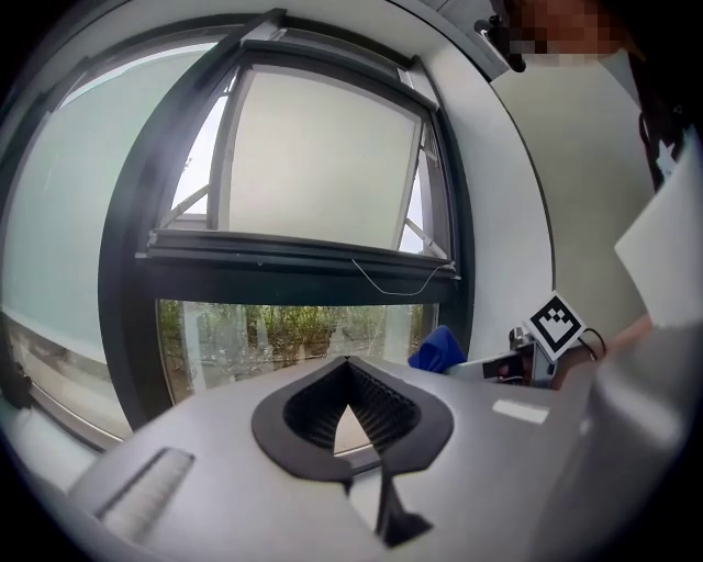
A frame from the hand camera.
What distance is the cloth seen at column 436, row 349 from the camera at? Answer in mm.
around 193 mm

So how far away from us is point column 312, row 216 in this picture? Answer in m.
around 0.552 m

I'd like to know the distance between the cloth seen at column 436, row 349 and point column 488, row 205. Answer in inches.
around 21.6 in

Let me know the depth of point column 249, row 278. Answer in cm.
around 27.8 cm

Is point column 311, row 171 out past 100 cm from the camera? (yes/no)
no

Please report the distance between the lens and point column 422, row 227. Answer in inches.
around 25.5 in

